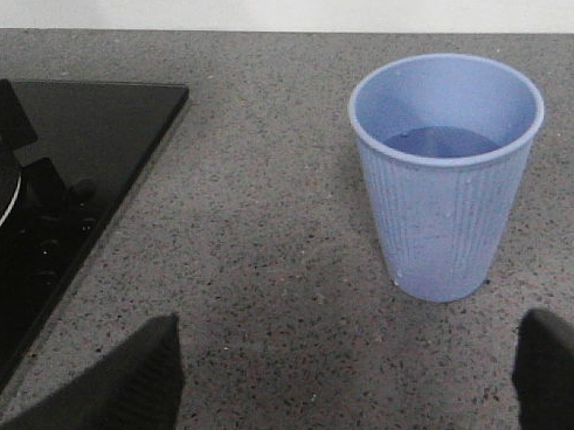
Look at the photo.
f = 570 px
The light-blue ribbed cup has a width of 72 millimetres.
The span of the light-blue ribbed cup along its longest direction is 112 millimetres.
